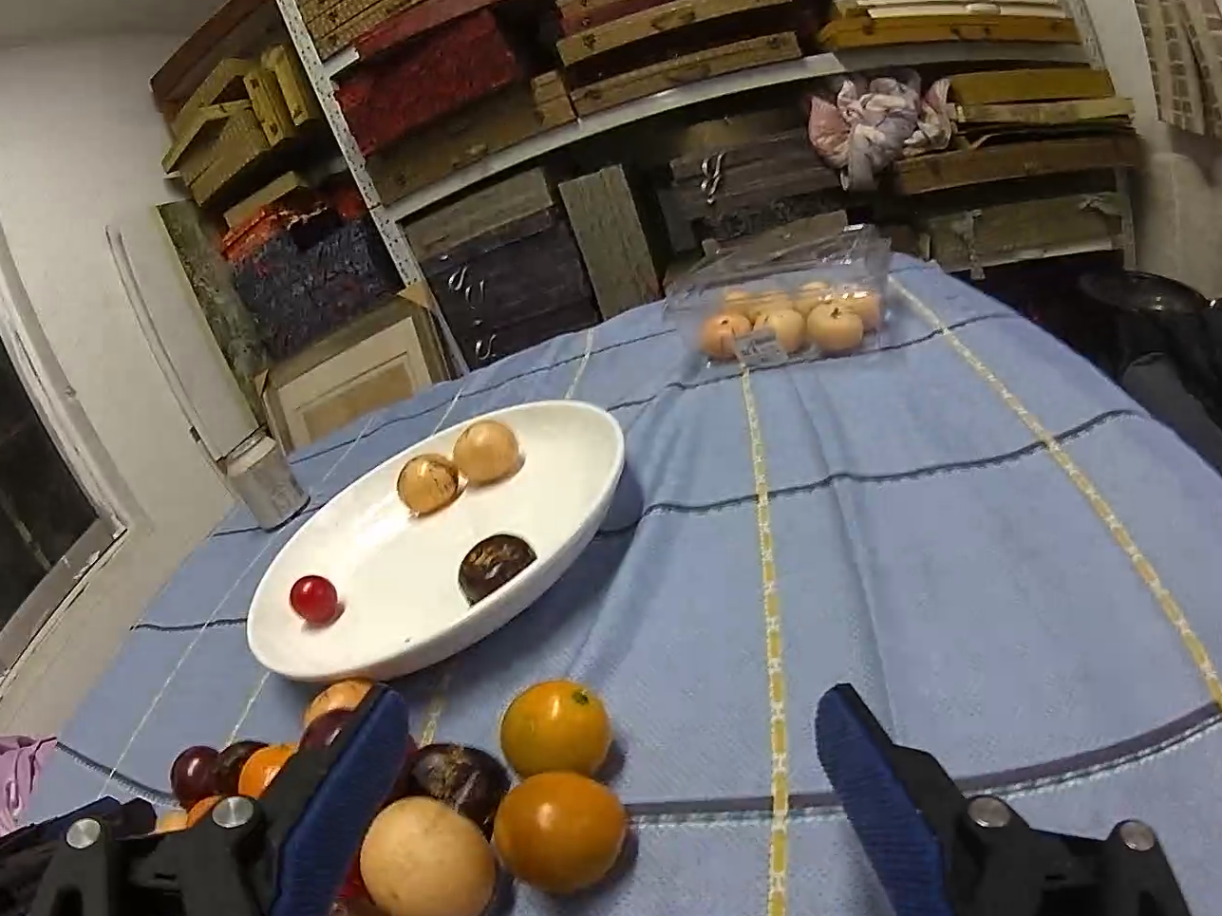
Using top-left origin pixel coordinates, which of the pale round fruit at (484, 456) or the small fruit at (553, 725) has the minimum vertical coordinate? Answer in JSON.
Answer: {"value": "the pale round fruit"}
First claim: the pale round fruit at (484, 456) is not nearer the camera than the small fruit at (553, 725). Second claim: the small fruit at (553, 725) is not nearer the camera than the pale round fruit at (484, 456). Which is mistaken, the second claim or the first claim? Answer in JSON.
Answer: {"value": "the second claim"}
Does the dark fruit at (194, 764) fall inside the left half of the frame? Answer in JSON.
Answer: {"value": "yes"}
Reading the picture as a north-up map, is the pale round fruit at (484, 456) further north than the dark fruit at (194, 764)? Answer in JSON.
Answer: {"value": "yes"}
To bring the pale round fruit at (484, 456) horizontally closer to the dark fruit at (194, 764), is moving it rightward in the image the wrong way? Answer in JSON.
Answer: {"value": "yes"}
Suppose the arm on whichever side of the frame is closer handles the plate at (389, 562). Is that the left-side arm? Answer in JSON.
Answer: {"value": "yes"}
